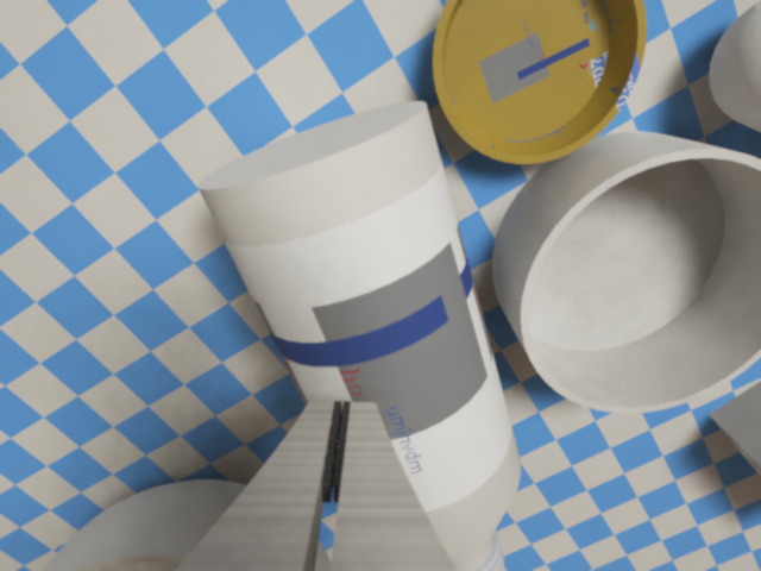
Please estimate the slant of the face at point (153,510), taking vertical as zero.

about 11°

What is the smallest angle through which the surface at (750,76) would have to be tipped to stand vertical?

about 27°

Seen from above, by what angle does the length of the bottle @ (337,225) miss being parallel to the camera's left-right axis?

about 72°

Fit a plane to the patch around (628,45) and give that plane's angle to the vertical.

about 13°

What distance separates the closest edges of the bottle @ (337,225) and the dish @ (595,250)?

about 1.0 centimetres

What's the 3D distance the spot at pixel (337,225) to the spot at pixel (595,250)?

about 11.6 centimetres

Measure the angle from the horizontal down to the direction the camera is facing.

about 64°

